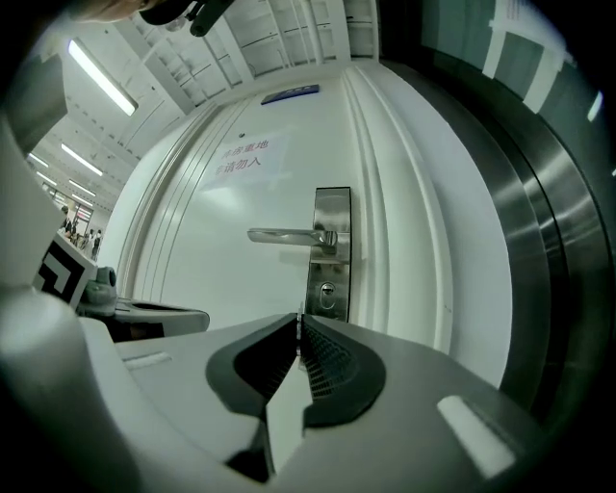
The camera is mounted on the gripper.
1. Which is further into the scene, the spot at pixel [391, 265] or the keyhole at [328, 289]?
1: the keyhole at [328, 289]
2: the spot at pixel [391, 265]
1
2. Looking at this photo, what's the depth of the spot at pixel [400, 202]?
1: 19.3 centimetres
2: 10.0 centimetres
1
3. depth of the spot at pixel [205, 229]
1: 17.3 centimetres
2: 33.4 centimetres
2
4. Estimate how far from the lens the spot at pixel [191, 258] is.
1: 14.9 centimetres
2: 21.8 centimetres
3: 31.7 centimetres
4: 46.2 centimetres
3
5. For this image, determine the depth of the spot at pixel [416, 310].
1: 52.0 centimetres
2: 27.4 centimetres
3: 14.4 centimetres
3
